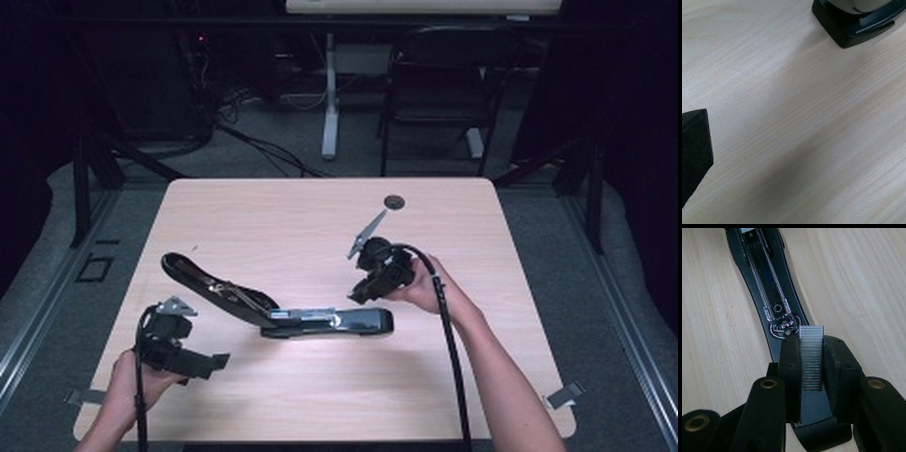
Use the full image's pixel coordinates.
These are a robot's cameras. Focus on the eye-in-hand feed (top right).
[request] Along the viewing direction, how far away is the surface at 879,166?
1: 0.103 metres 2: 0.249 metres 3: 0.387 metres 4: 0.160 metres
[reply] 4
[request] Estimate depth: the surface at 782,128.
1: 0.162 metres 2: 0.080 metres
[reply] 1
[request] Tell me how far into the scene the surface at 746,143 sits, measured from the camera.
1: 0.080 metres 2: 0.158 metres
[reply] 2
[request] How far from the camera would you say the surface at 719,163 is?
1: 0.092 metres 2: 0.154 metres
[reply] 2
[request] How far is the surface at 770,97 from me, looking through this camera?
1: 0.089 metres 2: 0.168 metres
[reply] 2
[request] What's the depth of the surface at 840,198 in this frame?
1: 0.288 metres 2: 0.543 metres 3: 0.081 metres 4: 0.153 metres
[reply] 4
[request] distance from camera to the surface at 846,220?
1: 0.322 metres 2: 0.149 metres
[reply] 2
